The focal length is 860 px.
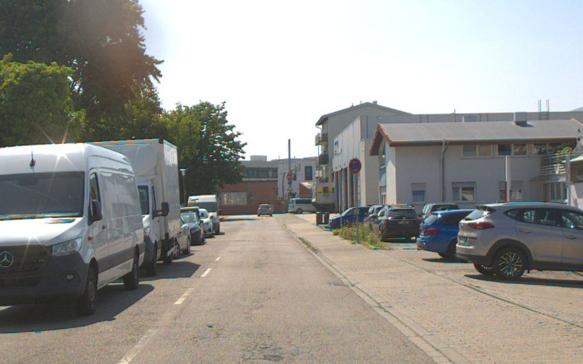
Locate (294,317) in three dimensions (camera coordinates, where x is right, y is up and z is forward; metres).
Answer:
(0.04, -1.97, 13.11)

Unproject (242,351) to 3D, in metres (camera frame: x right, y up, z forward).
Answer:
(-0.57, -1.88, 9.94)

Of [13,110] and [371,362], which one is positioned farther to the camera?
[13,110]

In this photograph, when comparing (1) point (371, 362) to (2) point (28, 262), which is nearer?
(1) point (371, 362)

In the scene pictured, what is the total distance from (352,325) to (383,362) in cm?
278

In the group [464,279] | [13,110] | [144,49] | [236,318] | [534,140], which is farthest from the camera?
[534,140]

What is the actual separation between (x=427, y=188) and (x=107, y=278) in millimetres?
45267

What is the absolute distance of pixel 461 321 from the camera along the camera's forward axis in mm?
12218

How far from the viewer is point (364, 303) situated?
49.2 feet

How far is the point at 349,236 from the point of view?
37300mm

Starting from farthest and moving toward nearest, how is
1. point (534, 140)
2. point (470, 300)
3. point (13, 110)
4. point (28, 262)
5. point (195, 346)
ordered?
1. point (534, 140)
2. point (13, 110)
3. point (470, 300)
4. point (28, 262)
5. point (195, 346)

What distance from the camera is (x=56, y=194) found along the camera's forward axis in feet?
46.5

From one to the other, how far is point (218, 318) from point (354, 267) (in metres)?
10.5

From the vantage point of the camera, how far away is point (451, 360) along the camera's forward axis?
9.13m

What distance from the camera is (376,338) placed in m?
11.0

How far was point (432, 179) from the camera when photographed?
57.4 metres

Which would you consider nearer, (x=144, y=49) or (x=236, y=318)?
(x=236, y=318)

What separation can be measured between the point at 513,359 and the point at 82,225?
676 centimetres

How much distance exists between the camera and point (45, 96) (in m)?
23.0

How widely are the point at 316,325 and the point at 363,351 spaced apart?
230 cm

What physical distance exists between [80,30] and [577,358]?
3111 centimetres

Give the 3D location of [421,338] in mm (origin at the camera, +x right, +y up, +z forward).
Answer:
(1650, -1896, 10888)

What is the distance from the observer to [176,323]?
12374mm
